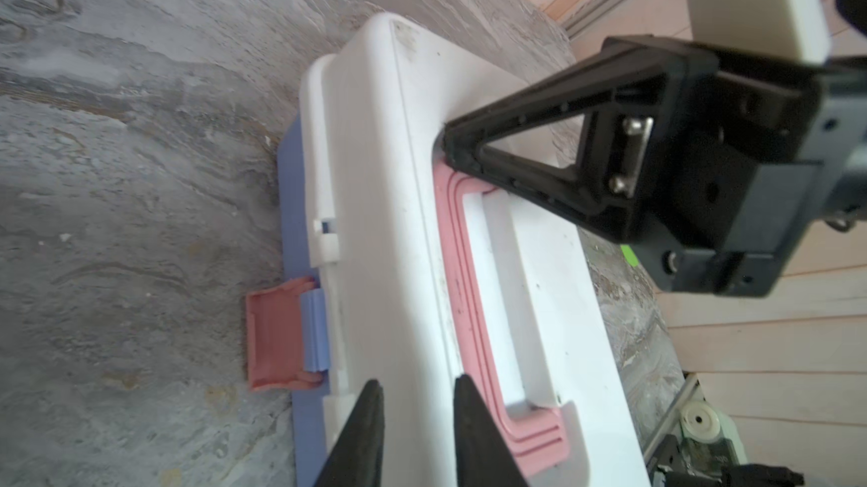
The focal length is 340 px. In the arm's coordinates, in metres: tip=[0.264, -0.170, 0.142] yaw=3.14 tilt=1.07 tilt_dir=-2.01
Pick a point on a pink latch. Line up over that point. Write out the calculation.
Pink latch: at (535, 434)
Spot straight below the gripper: (330, 393)
Error right in the picture ≈ 0.072 m
Error up in the picture ≈ -0.015 m
Picture right, in the arm's axes = (cos(yaw), sin(yaw)) = (cos(3.14), sin(3.14)) = (-1.000, 0.002)
Picture up, in the arm's axes = (-sin(yaw), cos(yaw)) = (-0.002, -1.000)
Move = error right × picture right + error up × picture up = 0.072 × (-1.000, 0.002) + (-0.015) × (-0.002, -1.000) = (-0.072, 0.015) m
New position = tip + move = (0.264, -0.170) + (-0.072, 0.015) = (0.192, -0.155) m
Length of the move = √((-0.072)² + 0.015²) = 0.074 m
Lined up before the move (within 0.02 m)? 0.074 ≥ 0.02, so no
